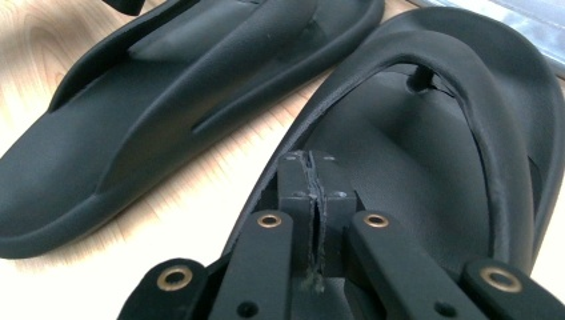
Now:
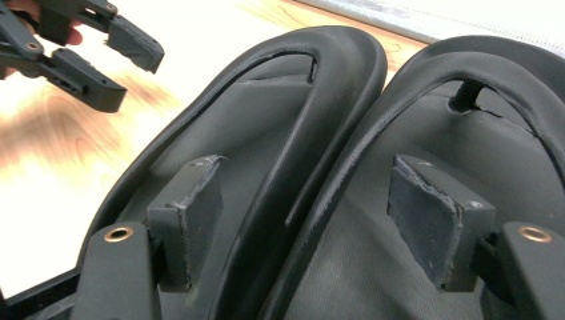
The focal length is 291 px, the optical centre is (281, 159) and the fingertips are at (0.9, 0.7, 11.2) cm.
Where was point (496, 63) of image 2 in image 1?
[448, 46]
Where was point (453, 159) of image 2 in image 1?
[404, 141]
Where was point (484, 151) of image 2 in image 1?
[434, 133]
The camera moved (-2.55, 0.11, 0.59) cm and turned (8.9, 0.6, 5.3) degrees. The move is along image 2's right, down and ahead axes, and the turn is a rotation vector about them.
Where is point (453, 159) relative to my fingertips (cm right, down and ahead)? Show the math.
Same point in image 1: (404, 141)
Lens distortion: small
With the camera's turn undone = (404, 141) rotated by (-8.9, -0.6, -5.3) degrees = (400, 175)
Shift in x = 400 - 453 = -53 px
Pixels from centre = 400 - 281 = 119 px
Depth = (focal length · move right - pixels from centre · move ahead) / shift = (291 · (-2.55) - 119 · 0.59) / (-53) = (-742.05 - 70.21) / (-53) = -812.26 / (-53) = 15.3 cm
Right of the camera = (x - centre x) · depth / focal length = (453 - 281) · 15.3 / 291 = 9.0 cm
Down from the camera = (y - centre y) · depth / focal length = (159 - 159) · 15.3 / 291 = 0.0 cm
From the fingertips = (right, down, depth) - fingertips = (9.0, 0.0, 15.3) - (0.9, 0.7, 11.2) = (8.1, -0.7, 4.1) cm
If I closed now, would that point be between the fingertips? no
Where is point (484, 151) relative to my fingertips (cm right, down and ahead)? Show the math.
Same point in image 1: (434, 133)
Lens distortion: small
With the camera's turn undone = (434, 133) rotated by (-8.9, -0.6, -5.3) degrees = (428, 165)
Shift in x = 428 - 484 = -56 px
Pixels from centre = 428 - 281 = 147 px
Depth = (focal length · move right - pixels from centre · move ahead) / shift = (291 · (-2.55) - 147 · 0.59) / (-56) = (-742.05 - 86.73) / (-56) = -828.78 / (-56) = 14.8 cm
Right of the camera = (x - centre x) · depth / focal length = (484 - 281) · 14.8 / 291 = 10.3 cm
Down from the camera = (y - centre y) · depth / focal length = (151 - 159) · 14.8 / 291 = -0.4 cm
From the fingertips = (right, down, depth) - fingertips = (10.3, -0.4, 14.8) - (0.9, 0.7, 11.2) = (9.4, -1.1, 3.6) cm
If I closed now, would that point be between the fingertips? no
